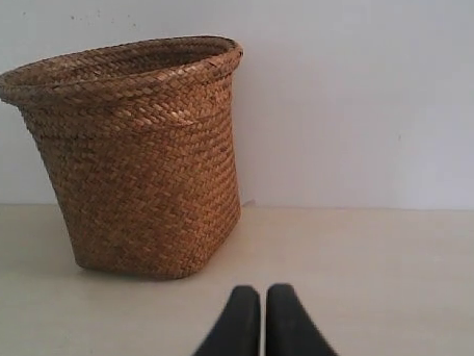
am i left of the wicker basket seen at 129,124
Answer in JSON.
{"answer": false}
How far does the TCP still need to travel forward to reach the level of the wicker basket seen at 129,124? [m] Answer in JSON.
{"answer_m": 0.377}
